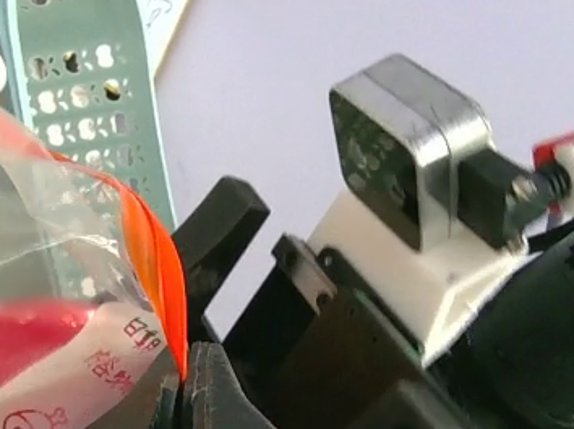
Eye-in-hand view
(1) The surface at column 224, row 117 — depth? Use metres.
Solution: It's roughly 0.873m from the lens.
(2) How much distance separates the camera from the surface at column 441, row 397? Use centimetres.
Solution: Approximately 15.4cm.
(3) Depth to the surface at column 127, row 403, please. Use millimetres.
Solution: 98mm, roughly.
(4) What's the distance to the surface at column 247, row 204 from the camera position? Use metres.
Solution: Maybe 0.207m.
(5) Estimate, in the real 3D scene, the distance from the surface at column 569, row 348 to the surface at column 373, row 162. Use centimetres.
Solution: Around 9.6cm.
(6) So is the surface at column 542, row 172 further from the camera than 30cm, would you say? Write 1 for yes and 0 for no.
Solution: 0
